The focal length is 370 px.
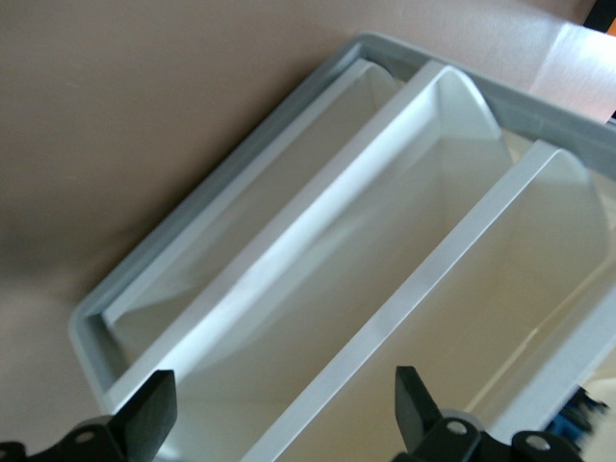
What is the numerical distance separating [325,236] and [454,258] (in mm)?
70

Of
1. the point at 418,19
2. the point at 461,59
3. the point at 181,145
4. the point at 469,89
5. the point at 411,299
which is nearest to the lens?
the point at 411,299

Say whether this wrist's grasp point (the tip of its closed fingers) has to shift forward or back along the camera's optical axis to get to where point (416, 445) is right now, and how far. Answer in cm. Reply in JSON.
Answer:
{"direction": "back", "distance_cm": 4.7}

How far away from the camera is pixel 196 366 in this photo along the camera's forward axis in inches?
7.99

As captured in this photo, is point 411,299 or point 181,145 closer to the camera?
point 411,299

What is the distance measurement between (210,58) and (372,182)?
11.6 cm

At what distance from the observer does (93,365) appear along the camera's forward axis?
0.718 feet

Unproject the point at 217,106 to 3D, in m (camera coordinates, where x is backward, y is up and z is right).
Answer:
(-0.231, 0.080, -0.058)

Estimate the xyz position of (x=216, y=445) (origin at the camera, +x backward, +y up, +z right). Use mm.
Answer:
(-216, -122, -55)

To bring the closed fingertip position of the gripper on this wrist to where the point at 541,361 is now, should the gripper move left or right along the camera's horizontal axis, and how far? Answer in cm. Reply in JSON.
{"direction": "right", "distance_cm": 12.1}

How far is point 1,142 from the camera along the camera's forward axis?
0.558ft

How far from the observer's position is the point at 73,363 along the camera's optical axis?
0.28 m

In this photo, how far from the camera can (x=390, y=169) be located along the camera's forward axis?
0.712ft

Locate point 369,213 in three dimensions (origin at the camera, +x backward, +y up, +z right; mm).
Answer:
(-230, 14, 36)

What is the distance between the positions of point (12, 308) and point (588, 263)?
1.207 feet

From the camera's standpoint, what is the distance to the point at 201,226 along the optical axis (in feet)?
0.81

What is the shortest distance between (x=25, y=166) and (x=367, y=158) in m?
0.17

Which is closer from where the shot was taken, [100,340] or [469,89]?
[469,89]

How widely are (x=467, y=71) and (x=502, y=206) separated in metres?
0.08

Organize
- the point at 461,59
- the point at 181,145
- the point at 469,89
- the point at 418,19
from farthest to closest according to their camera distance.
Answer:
1. the point at 461,59
2. the point at 418,19
3. the point at 181,145
4. the point at 469,89

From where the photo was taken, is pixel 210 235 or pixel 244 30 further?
pixel 210 235

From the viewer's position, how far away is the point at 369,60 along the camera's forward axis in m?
0.25

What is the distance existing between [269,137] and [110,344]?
167 mm

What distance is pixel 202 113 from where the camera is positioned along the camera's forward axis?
0.23m

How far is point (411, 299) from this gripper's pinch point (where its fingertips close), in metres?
0.07

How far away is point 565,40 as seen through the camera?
1.701ft

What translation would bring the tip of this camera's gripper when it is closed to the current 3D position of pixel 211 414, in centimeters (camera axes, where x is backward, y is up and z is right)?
(-5.9, -4.5, -5.0)
